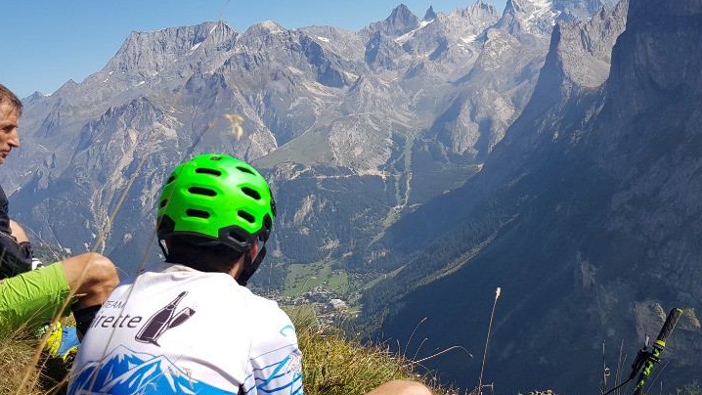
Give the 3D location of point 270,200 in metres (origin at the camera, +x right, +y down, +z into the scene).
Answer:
(-0.64, 0.03, 4.39)

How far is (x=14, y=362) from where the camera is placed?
5.24 metres

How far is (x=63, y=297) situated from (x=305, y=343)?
266cm

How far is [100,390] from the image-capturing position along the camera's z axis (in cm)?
290

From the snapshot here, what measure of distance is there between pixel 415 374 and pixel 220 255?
436 cm

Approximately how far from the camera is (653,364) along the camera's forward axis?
13.8 ft

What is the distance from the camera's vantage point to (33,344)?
5.73m

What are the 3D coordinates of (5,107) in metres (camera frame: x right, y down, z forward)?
(-3.69, -0.96, 6.14)

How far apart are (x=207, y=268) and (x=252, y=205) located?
0.60 metres

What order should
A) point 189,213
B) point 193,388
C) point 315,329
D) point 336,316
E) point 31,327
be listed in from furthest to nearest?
point 336,316 → point 315,329 → point 31,327 → point 189,213 → point 193,388

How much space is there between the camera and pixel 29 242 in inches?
269

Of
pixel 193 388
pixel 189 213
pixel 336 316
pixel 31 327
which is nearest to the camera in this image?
pixel 193 388

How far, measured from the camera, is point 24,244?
6.29 metres

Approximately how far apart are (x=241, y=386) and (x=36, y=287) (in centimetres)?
363

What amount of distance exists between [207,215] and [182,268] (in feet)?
1.43

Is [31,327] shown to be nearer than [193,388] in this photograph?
No

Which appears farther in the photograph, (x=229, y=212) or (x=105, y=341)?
(x=229, y=212)

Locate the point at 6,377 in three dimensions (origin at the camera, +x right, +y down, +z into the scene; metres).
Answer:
(-2.99, 1.59, 4.87)

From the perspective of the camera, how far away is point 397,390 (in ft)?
12.0

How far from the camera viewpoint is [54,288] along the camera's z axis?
223 inches

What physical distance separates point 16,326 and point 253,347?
12.5ft

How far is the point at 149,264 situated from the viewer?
3.83 metres
